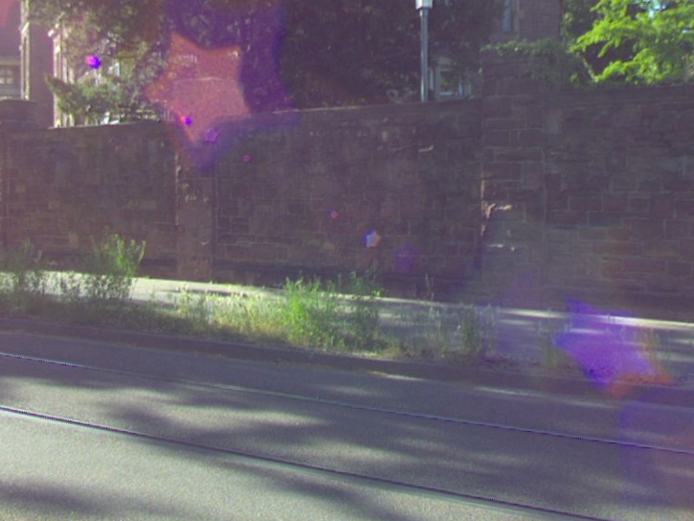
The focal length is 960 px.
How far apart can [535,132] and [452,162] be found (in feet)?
3.55

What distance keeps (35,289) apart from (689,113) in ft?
23.3

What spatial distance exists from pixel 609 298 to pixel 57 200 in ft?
29.5

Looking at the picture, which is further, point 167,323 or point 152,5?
point 152,5

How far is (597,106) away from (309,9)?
1100 centimetres

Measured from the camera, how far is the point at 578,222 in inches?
405

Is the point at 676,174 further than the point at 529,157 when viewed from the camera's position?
No

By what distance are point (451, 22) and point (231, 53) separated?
4.71 m

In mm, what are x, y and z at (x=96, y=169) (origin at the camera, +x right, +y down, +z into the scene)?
(-3907, -1367, 14569)

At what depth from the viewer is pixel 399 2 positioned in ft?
57.9

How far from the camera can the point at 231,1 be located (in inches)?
682

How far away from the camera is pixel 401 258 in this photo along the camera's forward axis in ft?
37.8

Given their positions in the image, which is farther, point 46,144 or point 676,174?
point 46,144

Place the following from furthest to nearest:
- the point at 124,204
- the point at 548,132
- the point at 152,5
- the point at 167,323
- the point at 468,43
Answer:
1. the point at 468,43
2. the point at 152,5
3. the point at 124,204
4. the point at 548,132
5. the point at 167,323

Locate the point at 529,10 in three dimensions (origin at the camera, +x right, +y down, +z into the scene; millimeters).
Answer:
(7159, -9592, 37542)

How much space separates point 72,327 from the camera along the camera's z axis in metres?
9.79

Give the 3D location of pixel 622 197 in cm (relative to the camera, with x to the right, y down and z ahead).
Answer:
(280, -64, 998)

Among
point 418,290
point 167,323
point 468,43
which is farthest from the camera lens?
point 468,43

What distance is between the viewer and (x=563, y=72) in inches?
419

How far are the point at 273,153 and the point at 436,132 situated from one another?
2.46 m

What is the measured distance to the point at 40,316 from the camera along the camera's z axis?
1058cm

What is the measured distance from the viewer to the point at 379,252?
11663mm

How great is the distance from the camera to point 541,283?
10443 millimetres
